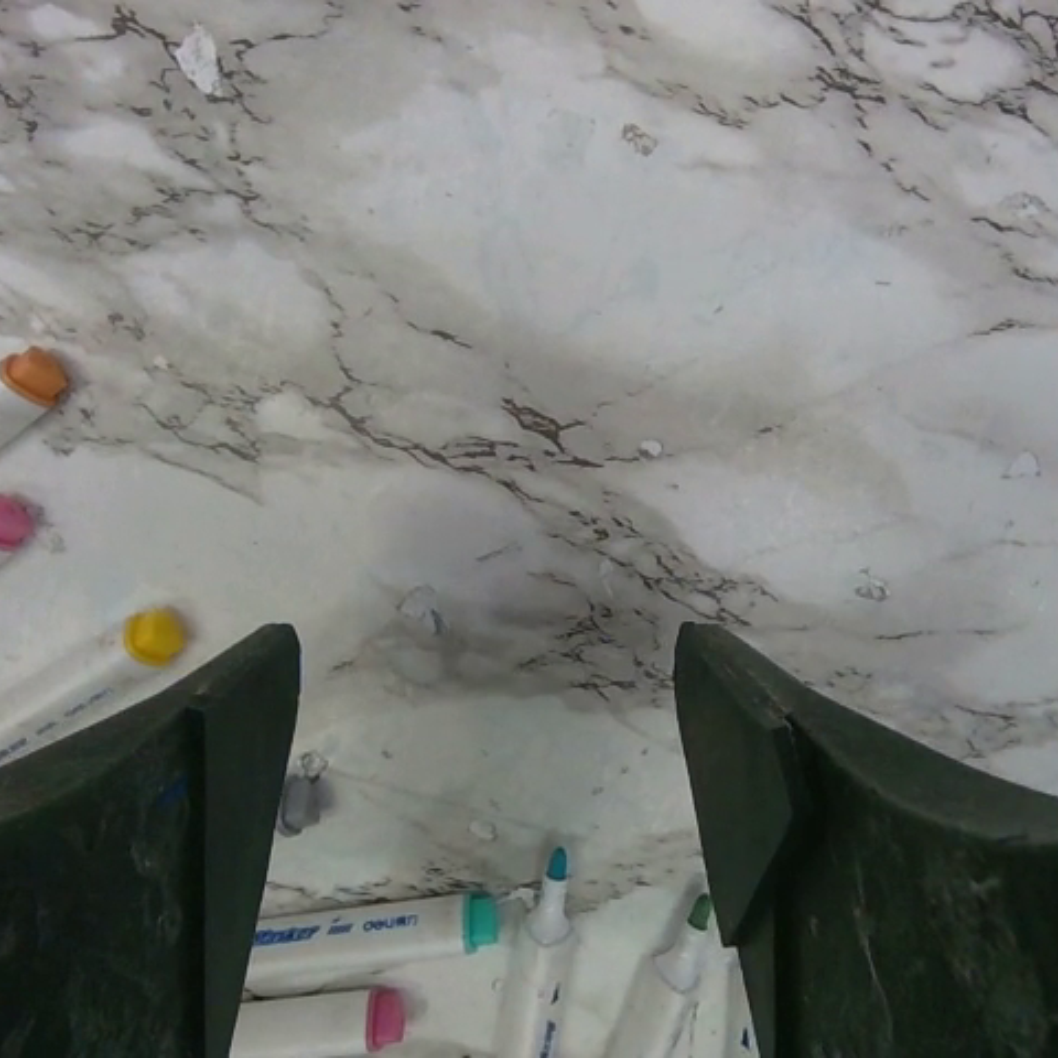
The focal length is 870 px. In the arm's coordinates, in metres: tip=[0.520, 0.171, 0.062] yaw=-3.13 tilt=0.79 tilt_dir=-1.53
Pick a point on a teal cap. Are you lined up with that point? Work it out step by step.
Teal cap: at (481, 909)
Going straight down, the gripper lands at: (497, 599)
Error right in the image ≈ -0.005 m
Error up in the image ≈ -0.070 m
Image right, in the arm's axes = (cos(yaw), sin(yaw)) = (cos(-3.13), sin(-3.13)) = (-1.000, -0.012)
Image up, in the arm's axes = (-sin(yaw), cos(yaw)) = (0.012, -1.000)
Move = error right · image right + error up · image up = -0.005 · (-1.000, -0.012) + (-0.070) · (0.012, -1.000) = (0.004, 0.070) m
Target = tip + move = (0.520, 0.171) + (0.004, 0.070) = (0.524, 0.241) m
Length of the move = √(0.004² + 0.070²) = 0.070 m
Lined up (within 0.02 m)? 0.070 ≥ 0.02, so no
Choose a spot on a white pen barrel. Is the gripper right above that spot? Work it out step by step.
White pen barrel: at (9, 397)
Going straight down, the gripper lands at: (497, 599)
Error right in the image ≈ -0.099 m
Error up in the image ≈ 0.043 m
Image right, in the arm's axes = (cos(yaw), sin(yaw)) = (cos(-3.13), sin(-3.13)) = (-1.000, -0.012)
Image up, in the arm's axes = (-sin(yaw), cos(yaw)) = (0.012, -1.000)
Move = error right · image right + error up · image up = -0.099 · (-1.000, -0.012) + 0.043 · (0.012, -1.000) = (0.100, -0.042) m
Target = tip + move = (0.520, 0.171) + (0.100, -0.042) = (0.620, 0.129) m
Length of the move = √(0.100² + (-0.042)²) = 0.108 m
Lined up (within 0.02 m)? 0.108 ≥ 0.02, so no
